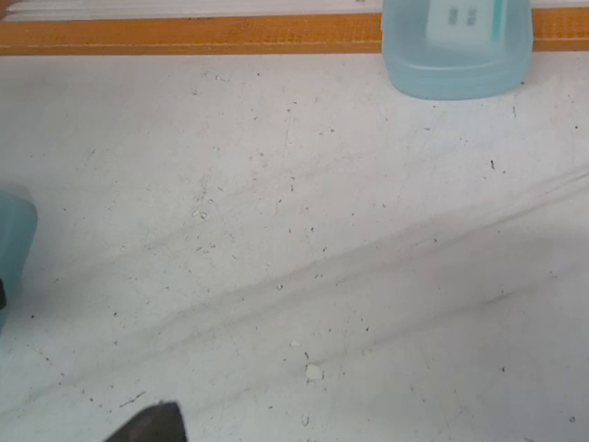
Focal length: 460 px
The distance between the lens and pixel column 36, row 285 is 27.7 centimeters.
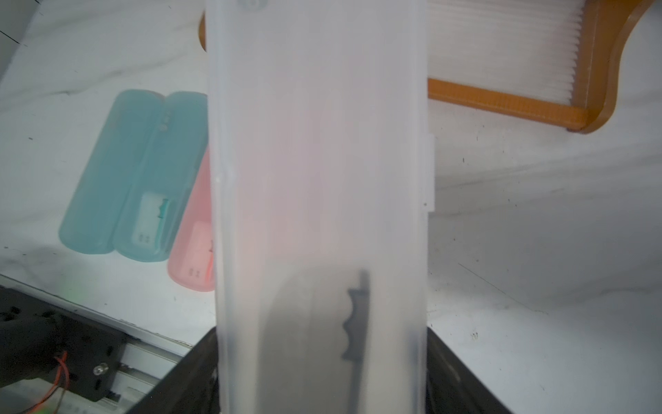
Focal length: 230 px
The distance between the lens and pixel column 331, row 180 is 7.8 centimeters.
